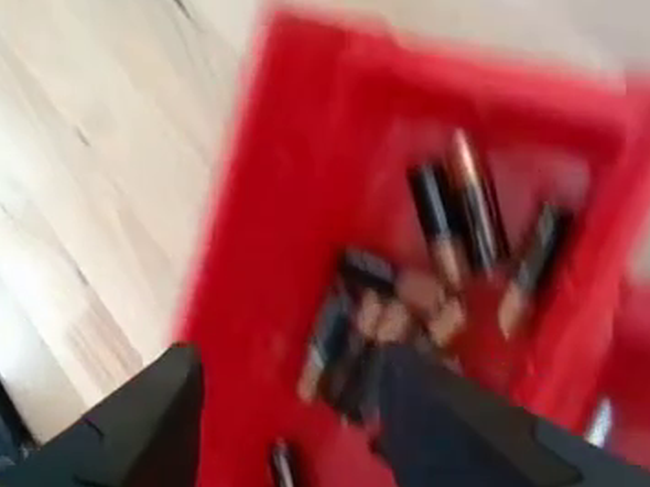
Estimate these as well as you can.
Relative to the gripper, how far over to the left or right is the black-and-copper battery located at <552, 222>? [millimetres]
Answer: Right 99 mm
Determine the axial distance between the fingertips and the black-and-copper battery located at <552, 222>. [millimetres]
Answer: About 107 mm
